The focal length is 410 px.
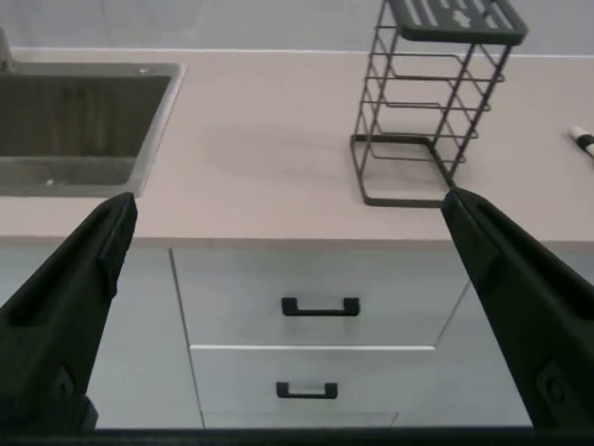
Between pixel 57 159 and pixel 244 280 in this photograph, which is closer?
pixel 244 280

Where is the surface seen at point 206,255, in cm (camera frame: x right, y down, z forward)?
(-10.6, 3.8, 45.6)

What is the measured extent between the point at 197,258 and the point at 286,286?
0.388ft

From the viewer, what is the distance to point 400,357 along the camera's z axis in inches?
24.92

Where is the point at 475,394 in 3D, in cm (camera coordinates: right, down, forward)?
(31.1, 30.1, 72.6)

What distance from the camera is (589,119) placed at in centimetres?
72.5

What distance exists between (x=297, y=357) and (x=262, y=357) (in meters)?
0.053

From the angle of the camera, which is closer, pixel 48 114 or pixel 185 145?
pixel 185 145

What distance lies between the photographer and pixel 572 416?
8.2 cm

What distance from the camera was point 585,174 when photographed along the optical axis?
0.585 metres

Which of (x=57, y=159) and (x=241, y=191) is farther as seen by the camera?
(x=57, y=159)

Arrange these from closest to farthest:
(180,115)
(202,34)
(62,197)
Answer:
1. (62,197)
2. (180,115)
3. (202,34)

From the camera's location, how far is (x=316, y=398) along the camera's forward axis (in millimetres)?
668

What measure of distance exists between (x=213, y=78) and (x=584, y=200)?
60.8 centimetres

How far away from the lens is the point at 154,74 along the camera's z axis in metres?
0.737

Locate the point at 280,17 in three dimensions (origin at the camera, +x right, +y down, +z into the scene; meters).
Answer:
(-0.037, -0.422, 0.834)

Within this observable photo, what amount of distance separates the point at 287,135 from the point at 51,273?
0.534m

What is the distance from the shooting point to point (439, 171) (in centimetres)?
55.2

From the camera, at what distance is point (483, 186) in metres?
0.541

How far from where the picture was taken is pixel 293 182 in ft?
1.680

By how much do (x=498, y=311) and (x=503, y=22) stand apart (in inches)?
14.97

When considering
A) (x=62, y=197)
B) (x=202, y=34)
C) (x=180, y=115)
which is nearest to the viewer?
(x=62, y=197)

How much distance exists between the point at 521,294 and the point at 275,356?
0.555 metres
